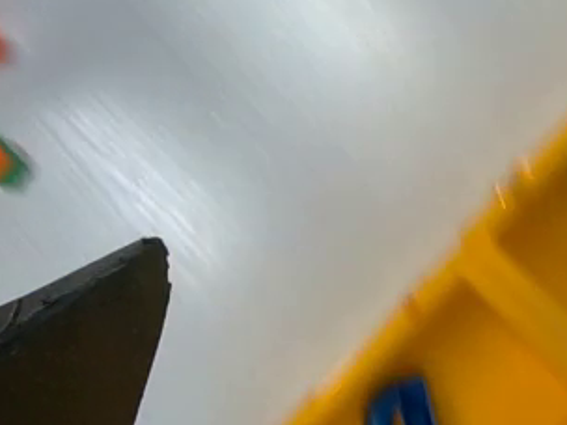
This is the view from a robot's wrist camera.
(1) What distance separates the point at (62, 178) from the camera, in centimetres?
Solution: 43.2
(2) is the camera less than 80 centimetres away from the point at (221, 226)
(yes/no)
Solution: Yes.
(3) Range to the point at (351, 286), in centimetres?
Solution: 39.5
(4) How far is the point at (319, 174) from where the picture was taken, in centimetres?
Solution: 39.6
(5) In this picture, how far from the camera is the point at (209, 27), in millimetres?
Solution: 407
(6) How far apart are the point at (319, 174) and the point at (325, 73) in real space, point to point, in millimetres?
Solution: 54
